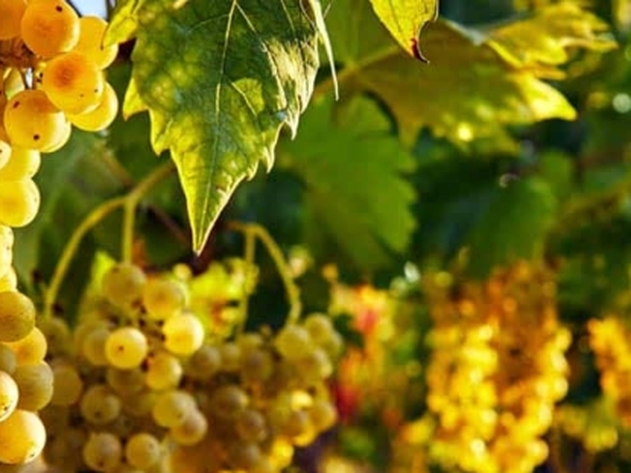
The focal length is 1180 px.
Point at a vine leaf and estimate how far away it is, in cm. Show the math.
Pixel: (459, 90)
Edge pixels: (347, 78), (572, 108)
Size in pixels = sqrt((572 - 347)^2 + (108 - 78)^2) = 227 px
Actual size ≈ 11.1 cm
Distance from the camera = focal length * actual size / size in pixels = 1180 * 11.1 / 227 = 57.7 cm
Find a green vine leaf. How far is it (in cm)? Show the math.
Pixel: (353, 183)
Edge pixels: (327, 98), (377, 268)
Size in pixels = sqrt((377 - 327)^2 + (268 - 98)^2) = 177 px
Actual size ≈ 10.3 cm
Distance from the camera = focal length * actual size / size in pixels = 1180 * 10.3 / 177 = 68.7 cm
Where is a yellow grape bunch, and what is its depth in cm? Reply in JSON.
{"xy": [168, 461], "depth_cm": 53.3}
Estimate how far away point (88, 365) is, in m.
0.504
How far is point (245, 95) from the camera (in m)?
0.353
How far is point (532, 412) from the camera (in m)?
0.857
